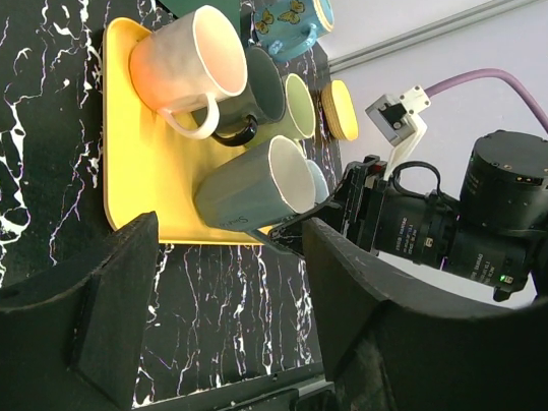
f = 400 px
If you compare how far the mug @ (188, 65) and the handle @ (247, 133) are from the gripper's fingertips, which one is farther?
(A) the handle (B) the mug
A
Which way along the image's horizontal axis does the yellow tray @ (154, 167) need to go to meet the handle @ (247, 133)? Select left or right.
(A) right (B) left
A
